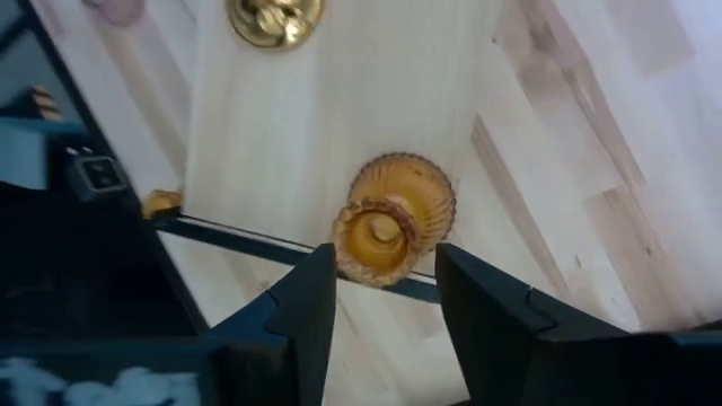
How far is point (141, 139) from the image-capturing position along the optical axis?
45.0 cm

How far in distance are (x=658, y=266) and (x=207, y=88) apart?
418 mm

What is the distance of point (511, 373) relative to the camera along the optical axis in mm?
67

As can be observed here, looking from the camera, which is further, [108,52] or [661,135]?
[108,52]

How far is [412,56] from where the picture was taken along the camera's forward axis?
22.3 centimetres

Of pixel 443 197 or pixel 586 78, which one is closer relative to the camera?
pixel 443 197

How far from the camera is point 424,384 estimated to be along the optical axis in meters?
0.414

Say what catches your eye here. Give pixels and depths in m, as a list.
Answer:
- amber holder (389, 220): 0.157 m

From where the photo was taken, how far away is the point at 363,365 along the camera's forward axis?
0.429 meters

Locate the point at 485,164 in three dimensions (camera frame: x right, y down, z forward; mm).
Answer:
(123, -36, 361)

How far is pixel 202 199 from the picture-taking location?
10.76 inches

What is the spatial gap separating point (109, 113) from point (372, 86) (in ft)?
1.289

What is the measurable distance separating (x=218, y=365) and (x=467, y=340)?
66mm

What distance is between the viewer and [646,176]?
330 mm

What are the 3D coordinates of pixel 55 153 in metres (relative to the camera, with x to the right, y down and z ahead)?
(-0.406, -0.062, 0.485)

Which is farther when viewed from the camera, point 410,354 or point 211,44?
point 410,354

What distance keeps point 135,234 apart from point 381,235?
437 mm

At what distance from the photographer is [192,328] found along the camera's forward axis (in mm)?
478
